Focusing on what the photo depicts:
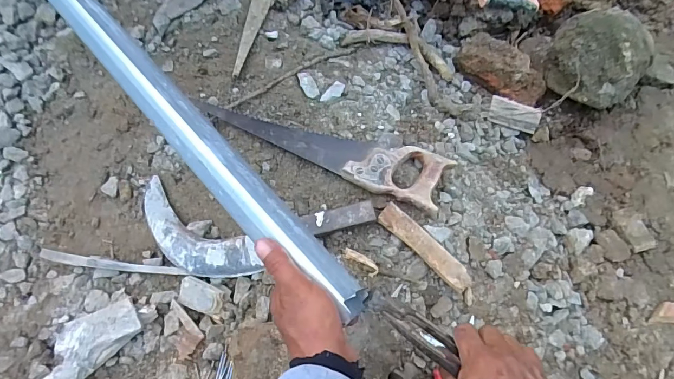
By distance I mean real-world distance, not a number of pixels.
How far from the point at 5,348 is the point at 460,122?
2.677 ft

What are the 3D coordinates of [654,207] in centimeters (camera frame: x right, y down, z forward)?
(57.3, 3.3, 73.8)

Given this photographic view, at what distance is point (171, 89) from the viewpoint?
0.471 metres

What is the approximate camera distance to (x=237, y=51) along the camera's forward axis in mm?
715

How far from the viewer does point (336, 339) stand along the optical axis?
13.10 inches

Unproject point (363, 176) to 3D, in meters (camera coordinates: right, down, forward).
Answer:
(0.041, -0.019, 0.626)

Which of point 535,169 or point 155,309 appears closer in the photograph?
point 155,309

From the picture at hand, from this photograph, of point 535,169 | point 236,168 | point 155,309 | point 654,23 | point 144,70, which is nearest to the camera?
point 236,168

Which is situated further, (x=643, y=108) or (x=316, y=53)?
(x=643, y=108)

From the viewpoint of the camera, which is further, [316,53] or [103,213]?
[316,53]

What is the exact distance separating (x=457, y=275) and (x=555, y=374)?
7.94 inches

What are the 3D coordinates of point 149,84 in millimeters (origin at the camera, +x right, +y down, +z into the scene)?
(-209, -117, 456)

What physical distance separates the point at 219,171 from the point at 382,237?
11.58 inches

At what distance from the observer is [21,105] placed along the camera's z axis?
0.715 metres

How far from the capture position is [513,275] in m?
0.641

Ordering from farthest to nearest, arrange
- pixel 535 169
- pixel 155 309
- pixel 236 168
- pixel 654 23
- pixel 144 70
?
1. pixel 654 23
2. pixel 535 169
3. pixel 155 309
4. pixel 144 70
5. pixel 236 168

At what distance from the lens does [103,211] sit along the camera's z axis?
0.649 m

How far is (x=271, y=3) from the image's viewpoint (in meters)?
0.760

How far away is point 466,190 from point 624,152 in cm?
35.0

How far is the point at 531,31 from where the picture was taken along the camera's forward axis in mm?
937

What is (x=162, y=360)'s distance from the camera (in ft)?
1.855

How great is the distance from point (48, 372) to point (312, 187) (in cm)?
43.9

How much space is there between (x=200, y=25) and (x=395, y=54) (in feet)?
1.259
